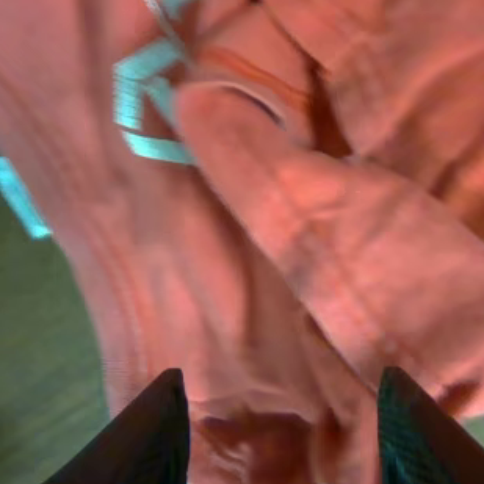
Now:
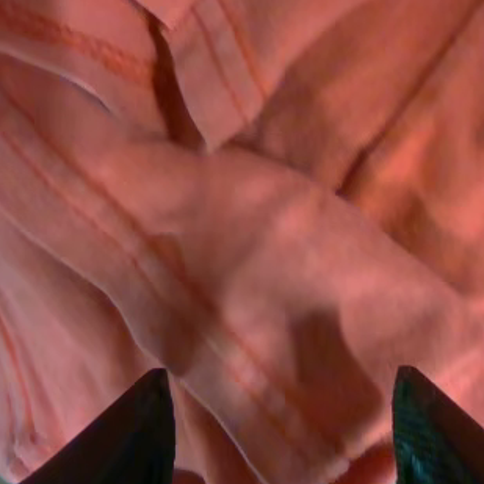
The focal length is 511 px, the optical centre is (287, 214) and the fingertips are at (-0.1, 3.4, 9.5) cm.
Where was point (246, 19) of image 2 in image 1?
[390, 69]
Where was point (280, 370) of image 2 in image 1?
[392, 322]
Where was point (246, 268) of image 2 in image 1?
[373, 246]
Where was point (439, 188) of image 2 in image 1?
out of view
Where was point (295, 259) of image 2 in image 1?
[406, 242]
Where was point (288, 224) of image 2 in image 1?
[403, 217]
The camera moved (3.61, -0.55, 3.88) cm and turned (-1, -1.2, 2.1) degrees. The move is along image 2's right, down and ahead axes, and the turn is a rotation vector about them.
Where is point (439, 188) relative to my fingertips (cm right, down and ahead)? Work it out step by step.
Match in image 1: out of view, so can't triangulate
Depth by eye ≈ 11.6 cm
Right of the camera = (x - centre x) * depth / focal length = (439 - 287) * 11.6 / 511 = 3.5 cm
Down from the camera = (y - centre y) * depth / focal length = (188 - 214) * 11.6 / 511 = -0.6 cm
From the fingertips = (right, down, depth) - fingertips = (3.5, -0.6, 11.6) - (-0.1, 3.4, 9.5) = (3.6, -4.0, 2.1) cm
Between the fingers? no
